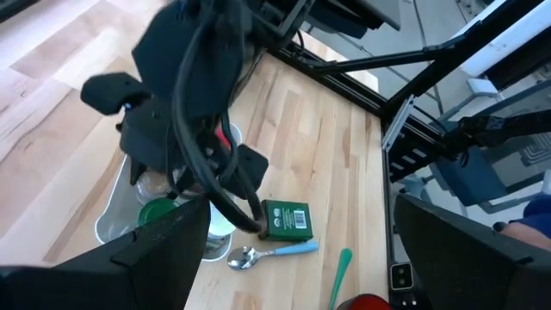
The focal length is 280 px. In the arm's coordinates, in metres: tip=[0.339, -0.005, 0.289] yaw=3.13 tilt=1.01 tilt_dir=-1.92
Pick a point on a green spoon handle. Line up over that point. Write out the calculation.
Green spoon handle: pixel (345, 258)
Spot straight below the gripper: (172, 296)
Gap right in the image ≈ 0.273 m
Gap up in the image ≈ 0.073 m
Image right, in the arm's axes = (cos(yaw), sin(yaw)) = (cos(3.13), sin(3.13)) = (-1.000, 0.012)
Image up, in the arm's axes = (-sin(yaw), cos(yaw)) = (-0.012, -1.000)
Move = gap right × image right + gap up × image up = 0.273 × (-1.000, 0.012) + 0.073 × (-0.012, -1.000) = (-0.274, -0.070) m
New position = tip + move = (0.339, -0.005) + (-0.274, -0.070) = (0.065, -0.075) m
Distance to move = √((-0.274)² + (-0.070)²) = 0.283 m
Lined up before the move (within 0.02 m)? 0.283 ≥ 0.02, so no
